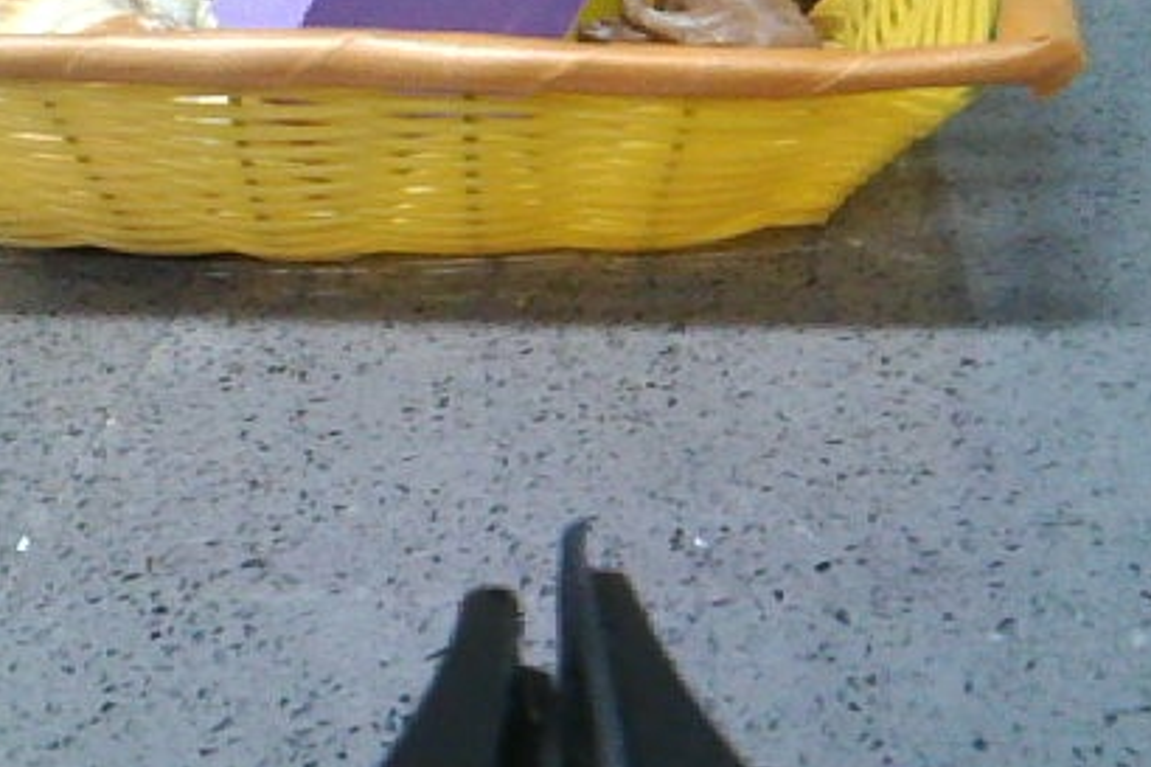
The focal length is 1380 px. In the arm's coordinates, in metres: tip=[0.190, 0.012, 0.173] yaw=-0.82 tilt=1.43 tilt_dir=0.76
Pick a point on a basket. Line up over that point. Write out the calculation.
Basket: at (341, 164)
Where the gripper would land: below the image
Error right in the image ≈ -0.042 m
Error up in the image ≈ 0.168 m
Image right, in the arm's axes = (cos(yaw), sin(yaw)) = (cos(-0.82), sin(-0.82)) = (0.682, -0.731)
Image up, in the arm's axes = (-sin(yaw), cos(yaw)) = (0.731, 0.682)
Move = error right * image right + error up * image up = -0.042 * (0.682, -0.731) + 0.168 * (0.731, 0.682) = (0.094, 0.145) m
Goal = tip + move = (0.190, 0.012) + (0.094, 0.145) = (0.284, 0.157) m
Length of the move = sqrt(0.094^2 + 0.145^2) = 0.173 m
Lined up to begin with (within 0.02 m)? 0.173 >= 0.02, so no
